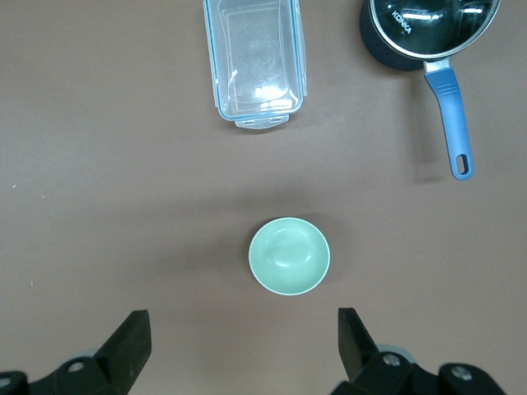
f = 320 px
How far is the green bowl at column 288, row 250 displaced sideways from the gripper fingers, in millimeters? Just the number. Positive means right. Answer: +56
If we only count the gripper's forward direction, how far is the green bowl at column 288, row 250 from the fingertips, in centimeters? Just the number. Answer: 40.4
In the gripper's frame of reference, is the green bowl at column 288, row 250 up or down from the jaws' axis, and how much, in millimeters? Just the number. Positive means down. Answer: +81
